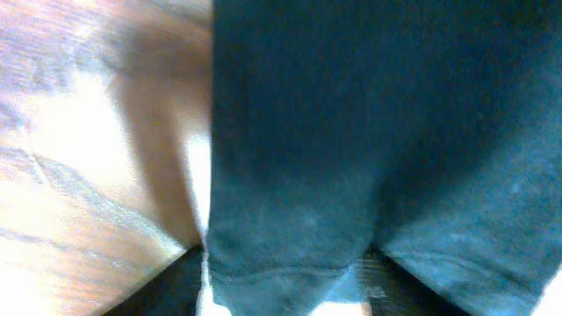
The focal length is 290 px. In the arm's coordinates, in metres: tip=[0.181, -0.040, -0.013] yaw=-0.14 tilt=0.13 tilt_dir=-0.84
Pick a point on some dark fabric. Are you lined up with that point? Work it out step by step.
Dark fabric: pixel (387, 106)
Going straight down, the gripper lands at: (279, 256)
Error right in the image ≈ 0.028 m
Error up in the image ≈ 0.051 m
Image right, in the arm's axes = (cos(yaw), sin(yaw)) = (cos(-0.14), sin(-0.14)) = (0.990, -0.140)
Image up, in the arm's axes = (-sin(yaw), cos(yaw)) = (0.140, 0.990)
Move = error right × image right + error up × image up = 0.028 × (0.990, -0.140) + 0.051 × (0.140, 0.990) = (0.035, 0.047) m
Goal = tip + move = (0.181, -0.040) + (0.035, 0.047) = (0.216, 0.007) m
Distance to move = √(0.035² + 0.047²) = 0.059 m
Lined up (within 0.02 m)? 0.059 ≥ 0.02, so no
